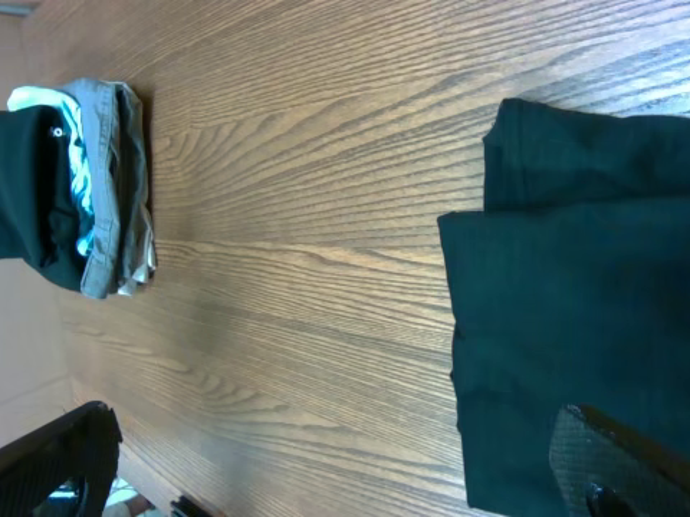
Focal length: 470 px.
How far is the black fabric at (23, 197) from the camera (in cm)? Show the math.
Actual size ~ 18.4 cm
Opposite edges: (14, 113), (31, 264)
Apparent size = sqrt((31 - 14)**2 + (264 - 113)**2) = 152 px
Depth = focal length * actual size / apparent size = 470 * 18.4 / 152 = 56.9 cm
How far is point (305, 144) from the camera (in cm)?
40.3
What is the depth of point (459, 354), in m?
0.28
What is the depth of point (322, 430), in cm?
44.1
